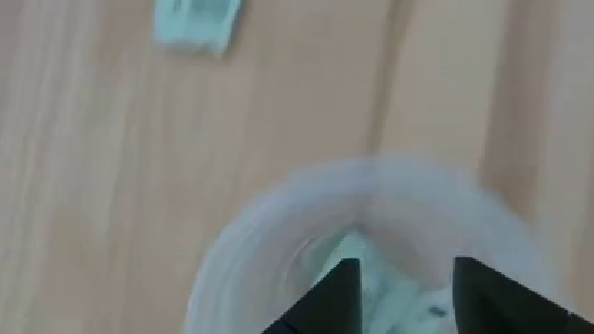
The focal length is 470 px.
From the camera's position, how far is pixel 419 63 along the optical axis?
0.178 m

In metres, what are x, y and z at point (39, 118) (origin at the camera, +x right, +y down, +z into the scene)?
(-0.095, -0.018, 0.188)

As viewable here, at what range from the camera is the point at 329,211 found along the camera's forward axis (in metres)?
0.178

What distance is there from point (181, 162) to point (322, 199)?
2.16 inches

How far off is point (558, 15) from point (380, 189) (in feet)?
0.327

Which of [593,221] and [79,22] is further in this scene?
[79,22]

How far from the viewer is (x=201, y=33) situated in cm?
18.1

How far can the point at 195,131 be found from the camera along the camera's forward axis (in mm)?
184

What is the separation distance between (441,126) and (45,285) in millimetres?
162

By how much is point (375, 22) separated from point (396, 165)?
2.21 inches

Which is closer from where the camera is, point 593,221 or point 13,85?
point 593,221

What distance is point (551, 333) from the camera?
63 millimetres

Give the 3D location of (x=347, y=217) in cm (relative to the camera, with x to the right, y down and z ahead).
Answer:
(2.0, 1.9, 17.7)

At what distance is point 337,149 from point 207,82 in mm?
56

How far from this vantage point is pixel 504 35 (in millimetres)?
176

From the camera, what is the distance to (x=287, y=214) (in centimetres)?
17.9

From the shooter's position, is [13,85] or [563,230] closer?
[563,230]

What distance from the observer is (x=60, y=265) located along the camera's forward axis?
185 mm

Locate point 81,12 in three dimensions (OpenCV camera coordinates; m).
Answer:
(-0.080, -0.058, 0.189)

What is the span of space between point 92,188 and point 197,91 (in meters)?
0.054

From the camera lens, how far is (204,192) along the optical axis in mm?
182
